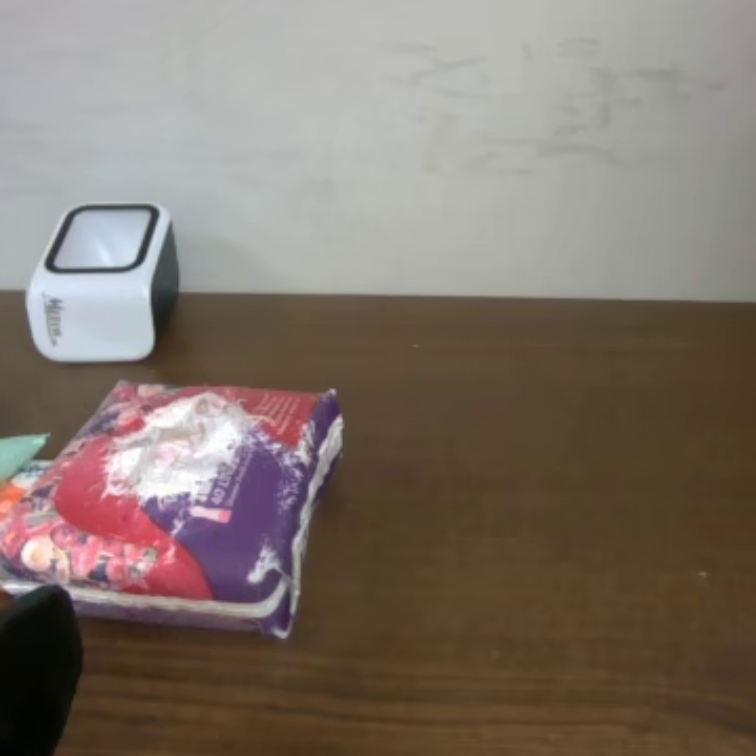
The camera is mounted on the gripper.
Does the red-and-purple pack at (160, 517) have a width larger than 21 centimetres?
no

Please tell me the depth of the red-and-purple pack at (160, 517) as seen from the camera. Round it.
It's about 28 centimetres away.

